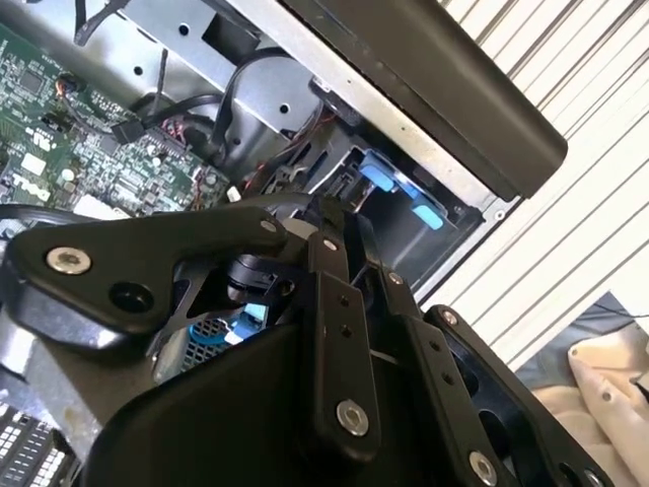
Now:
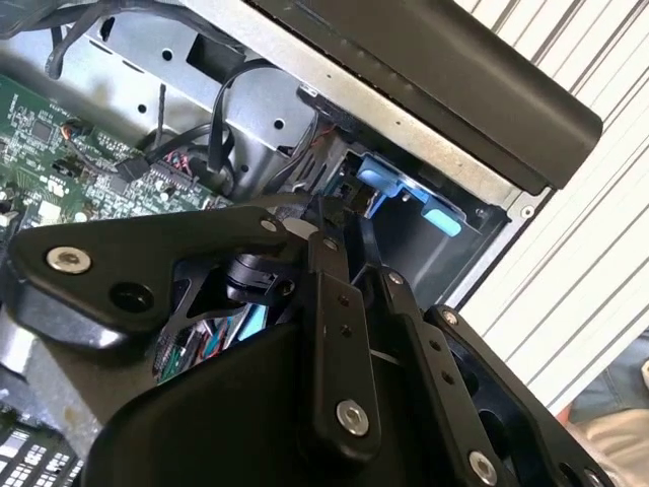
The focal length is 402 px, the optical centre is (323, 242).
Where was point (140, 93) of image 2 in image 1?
[139, 56]
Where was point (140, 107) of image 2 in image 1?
[136, 68]
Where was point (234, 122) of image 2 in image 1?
[242, 102]
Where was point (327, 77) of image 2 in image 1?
[347, 82]
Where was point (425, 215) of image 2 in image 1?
[414, 210]
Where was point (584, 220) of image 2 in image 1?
[539, 219]
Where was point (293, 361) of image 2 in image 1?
on the gripper
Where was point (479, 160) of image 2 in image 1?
[466, 168]
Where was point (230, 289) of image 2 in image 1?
on the gripper
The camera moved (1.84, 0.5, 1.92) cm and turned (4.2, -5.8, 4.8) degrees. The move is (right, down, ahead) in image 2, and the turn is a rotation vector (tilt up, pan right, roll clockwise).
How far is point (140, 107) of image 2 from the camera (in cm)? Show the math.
Match in image 1: (136, 68)
Lens distortion: small
Corrected for the turn = (136, 68) rotated by (-4.2, 5.8, -4.8) degrees = (176, 122)
Disparity in x = 176 − 140 = 36 px
Pixels from centre = 176 − 323 = -147 px
Depth = (focal length × move right − pixels from centre × move ahead) ÷ disparity = (402 × 1.84 − (-147) × 1.92) ÷ 36 = (739.68 − (-282.24)) ÷ 36 = 1021.92 ÷ 36 = 28.4 cm
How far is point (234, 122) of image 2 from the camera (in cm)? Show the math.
Match in image 1: (242, 102)
Lens distortion: small
Corrected for the turn = (242, 102) rotated by (-4.2, 5.8, -4.8) degrees = (275, 141)
Disparity in x = 275 − 234 = 41 px
Pixels from centre = 275 − 323 = -48 px
Depth = (focal length × move right − pixels from centre × move ahead) ÷ disparity = (402 × 1.84 − (-48) × 1.92) ÷ 41 = (739.68 − (-92.16)) ÷ 41 = 831.84 ÷ 41 = 20.3 cm
